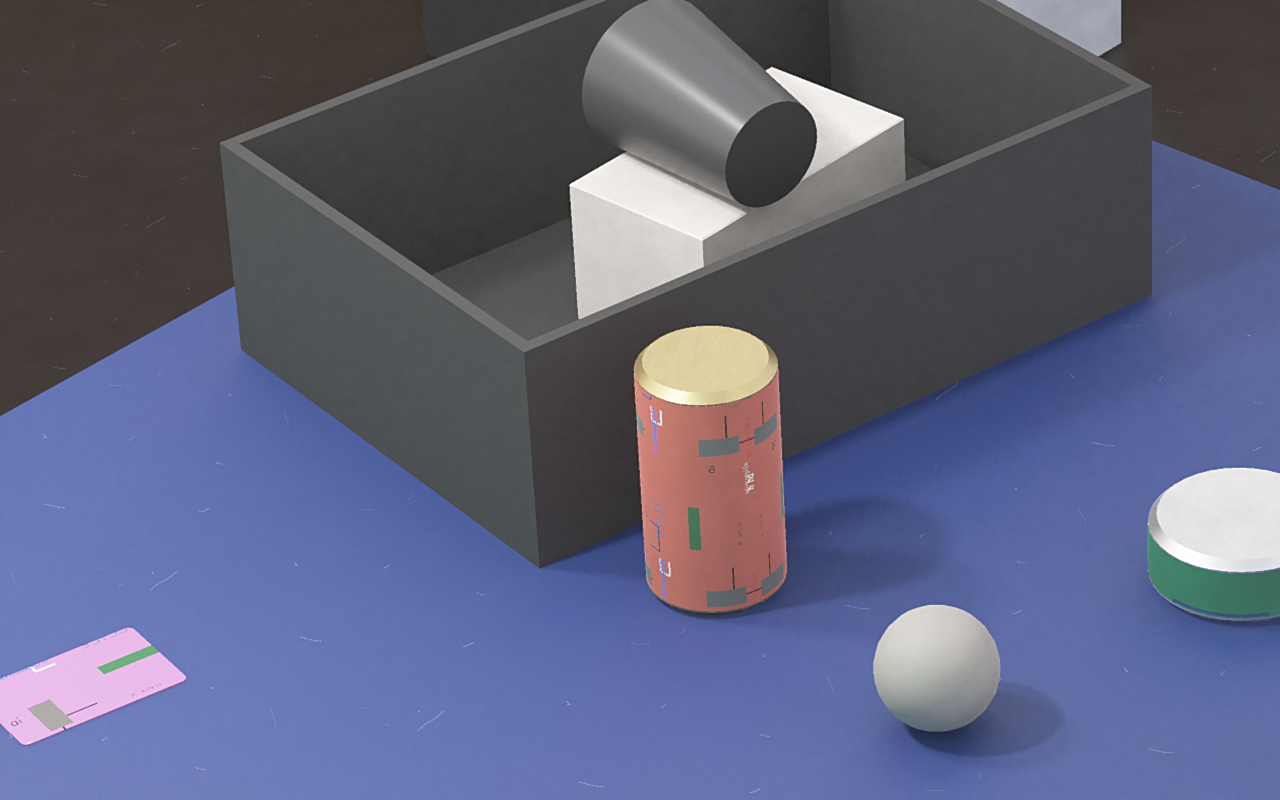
straight-line distance the cup at 696,105 to the ball at 936,668: 0.38 m
dist the can at 711,469 to the card at 83,685: 0.31 m
the cup at 696,105 distance from lens: 2.70 m
camera depth of the surface at 1054,18: 4.22 m
range to the card at 83,685: 2.54 m
the ball at 936,668 distance from viewpoint: 2.44 m
